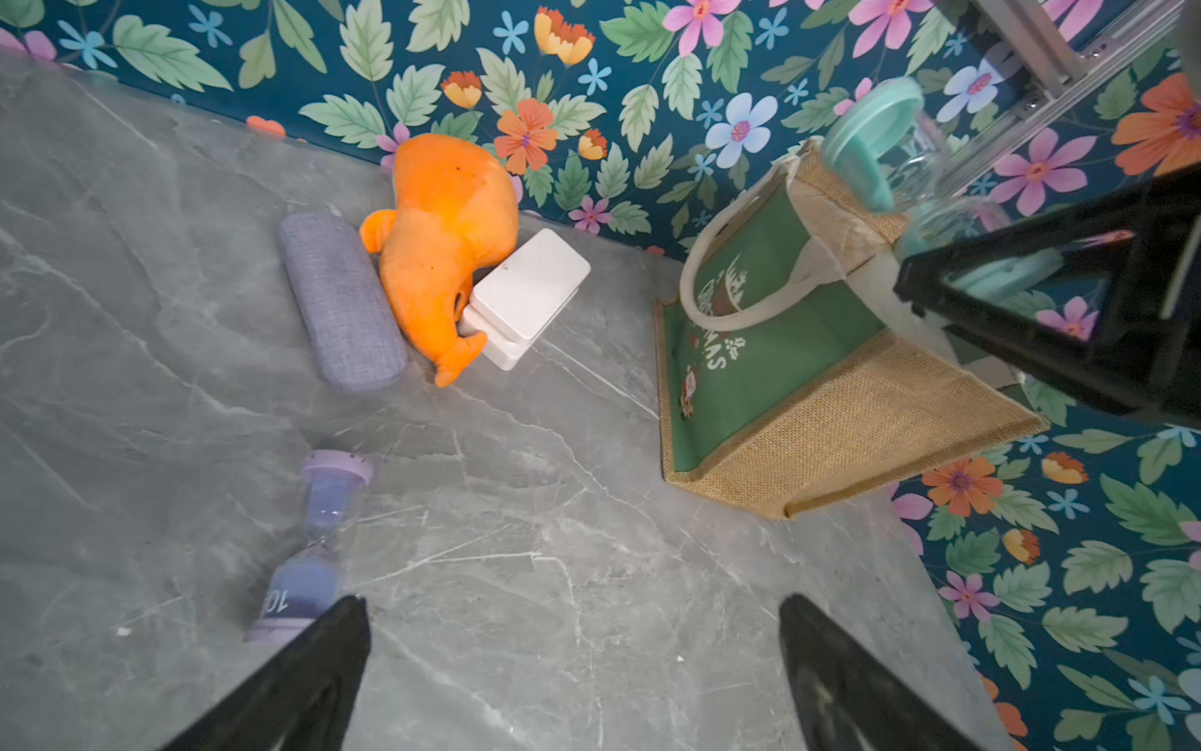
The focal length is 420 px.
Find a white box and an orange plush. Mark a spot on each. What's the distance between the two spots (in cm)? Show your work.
White box: pixel (530, 285), depth ≈ 39.5 cm
Orange plush: pixel (448, 226), depth ≈ 36.0 cm
Offset in the image plane ≈ 7.7 cm
Depth offset = 39.5 - 36.0 = 3.5 cm
Distance = √(offset in the image plane² + depth offset²) = √(7.7² + 3.5²) = 8.5 cm
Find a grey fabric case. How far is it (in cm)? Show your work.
Pixel: (341, 305)
Edge pixels: (308, 213), (374, 390)
Apparent size = √((374 - 308)² + (390 - 213)²) = 189 px
Real size ≈ 15.5 cm
Depth = focal length × real size / apparent size = 420 × 15.5 / 189 = 34.4 cm
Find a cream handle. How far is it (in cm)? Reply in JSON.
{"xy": [781, 301], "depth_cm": 32.6}
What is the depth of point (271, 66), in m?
0.382
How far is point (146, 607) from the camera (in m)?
0.224
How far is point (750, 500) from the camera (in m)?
0.431
